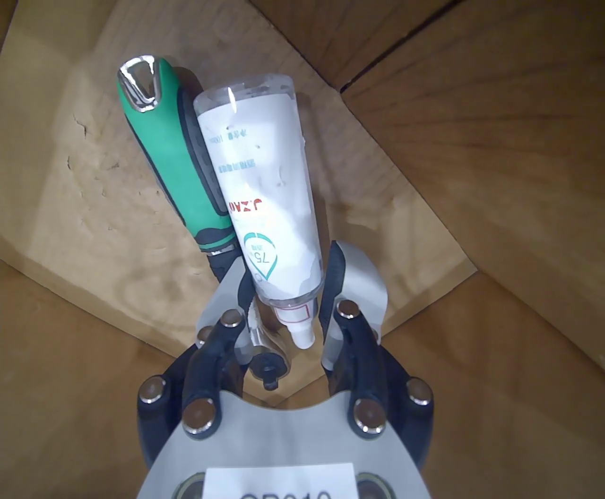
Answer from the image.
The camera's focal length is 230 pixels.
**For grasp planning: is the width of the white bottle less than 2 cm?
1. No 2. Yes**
1.

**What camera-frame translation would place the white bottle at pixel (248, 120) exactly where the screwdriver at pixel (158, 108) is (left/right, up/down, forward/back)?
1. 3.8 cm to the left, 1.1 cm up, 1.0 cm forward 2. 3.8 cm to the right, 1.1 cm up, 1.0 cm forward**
1.

